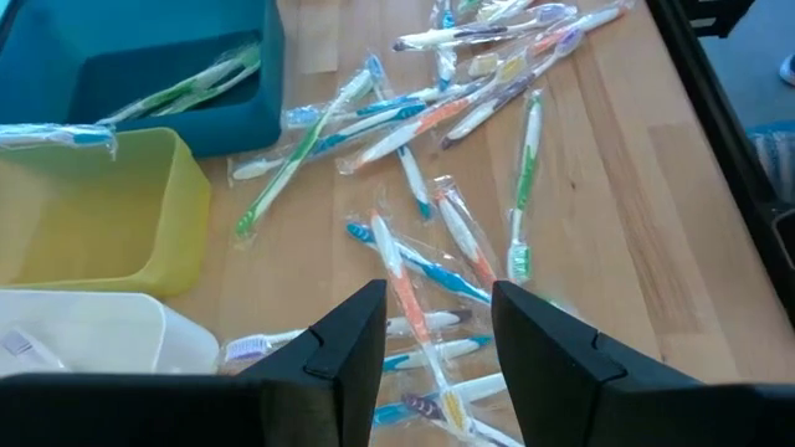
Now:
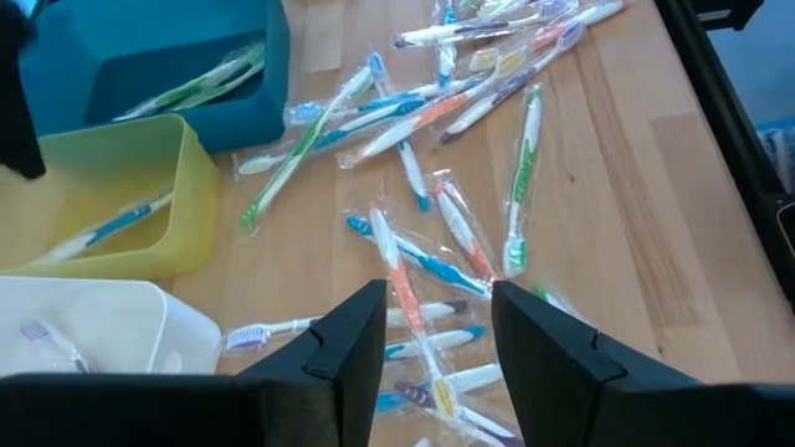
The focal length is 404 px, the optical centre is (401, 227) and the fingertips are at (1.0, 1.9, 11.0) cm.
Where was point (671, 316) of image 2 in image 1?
[673, 322]
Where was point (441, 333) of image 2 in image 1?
[447, 342]
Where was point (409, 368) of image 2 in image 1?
[416, 379]
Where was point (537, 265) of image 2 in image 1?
[541, 273]
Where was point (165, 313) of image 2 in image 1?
[164, 325]
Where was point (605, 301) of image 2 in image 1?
[609, 309]
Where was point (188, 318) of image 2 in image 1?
[183, 329]
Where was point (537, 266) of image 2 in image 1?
[541, 274]
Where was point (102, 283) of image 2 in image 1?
[91, 295]
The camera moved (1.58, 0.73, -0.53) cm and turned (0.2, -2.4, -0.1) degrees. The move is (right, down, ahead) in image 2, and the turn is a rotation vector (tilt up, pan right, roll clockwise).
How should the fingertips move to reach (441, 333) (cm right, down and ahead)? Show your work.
In image 1: (447, 342)
Lens distortion: small
Corrected for the turn = (447, 342) rotated by (-0.2, 2.4, 0.1) degrees = (464, 344)
Shift in x = 464 - 441 = 23 px
Pixels from centre = 464 - 401 = 63 px
Depth = (focal length * move right - pixels from centre * move ahead) / shift = (404 * 1.58 - 63 * (-0.53)) / 23 = (638.32 - (-33.39)) / 23 = 671.71 / 23 = 29.2 cm
Right of the camera = (x - centre x) * depth / focal length = (441 - 401) * 29.2 / 404 = 2.9 cm
Down from the camera = (y - centre y) * depth / focal length = (333 - 227) * 29.2 / 404 = 7.7 cm
Offset = (right, down, depth) - fingertips = (2.9, 7.7, 29.2) - (1.0, 1.9, 11.0) = (1.9, 5.8, 18.2) cm
Would the fingertips close on that exact spot? no
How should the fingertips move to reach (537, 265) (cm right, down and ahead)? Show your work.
In image 1: (541, 273)
Lens distortion: small
Corrected for the turn = (541, 273) rotated by (-0.2, 2.4, 0.1) degrees = (560, 275)
Shift in x = 560 - 537 = 23 px
Pixels from centre = 560 - 401 = 159 px
Depth = (focal length * move right - pixels from centre * move ahead) / shift = (404 * 1.58 - 159 * (-0.53)) / 23 = (638.32 - (-84.27)) / 23 = 722.59 / 23 = 31.4 cm
Right of the camera = (x - centre x) * depth / focal length = (537 - 401) * 31.4 / 404 = 10.6 cm
Down from the camera = (y - centre y) * depth / focal length = (265 - 227) * 31.4 / 404 = 3.0 cm
Offset = (right, down, depth) - fingertips = (10.6, 3.0, 31.4) - (1.0, 1.9, 11.0) = (9.6, 1.1, 20.4) cm
Would the fingertips close on that exact spot? no
